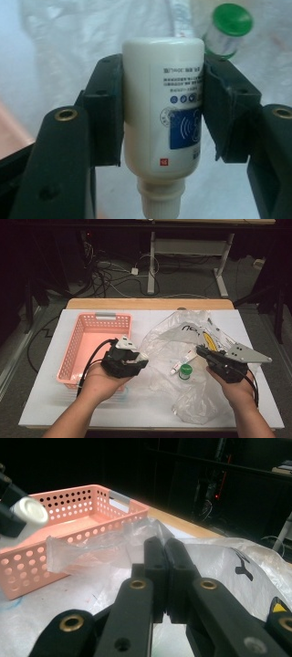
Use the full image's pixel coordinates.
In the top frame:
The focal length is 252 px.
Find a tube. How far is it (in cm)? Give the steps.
Pixel: (180, 7)
Edges: (170, 12), (191, 9)
Size in pixels = √((191 - 170)² + (12 - 9)²) = 21 px
Actual size ≈ 2.5 cm
Depth = focal length · actual size / size in pixels = 252 · 2.5 / 21 = 30.0 cm
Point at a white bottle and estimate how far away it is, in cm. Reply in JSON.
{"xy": [164, 105], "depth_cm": 9.3}
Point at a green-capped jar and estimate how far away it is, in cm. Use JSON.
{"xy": [228, 27], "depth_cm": 23.0}
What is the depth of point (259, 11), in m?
0.313
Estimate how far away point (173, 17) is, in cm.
28.8
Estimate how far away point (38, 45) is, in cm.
26.5
